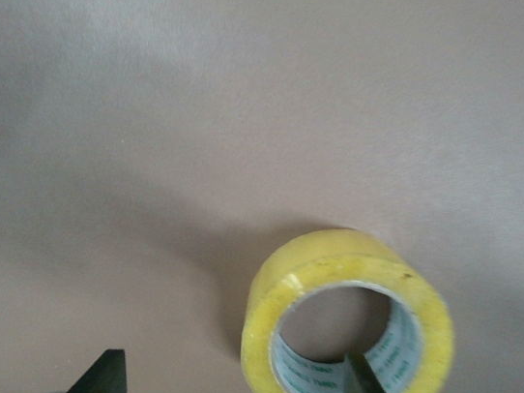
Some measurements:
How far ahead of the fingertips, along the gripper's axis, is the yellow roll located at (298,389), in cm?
3.9 cm
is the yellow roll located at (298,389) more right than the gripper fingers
Yep
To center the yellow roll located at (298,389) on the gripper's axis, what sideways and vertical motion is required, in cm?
3.2 cm to the right and 2.8 cm down
